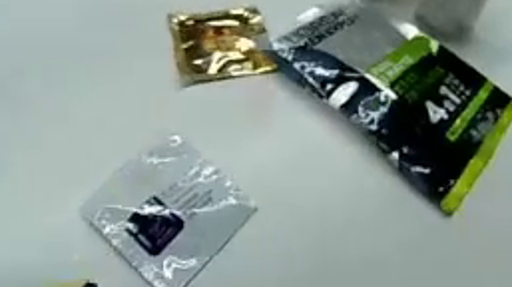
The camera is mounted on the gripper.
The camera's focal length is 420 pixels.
Check whether the width of the gold sachet is under 4.8 inches.
=> Yes
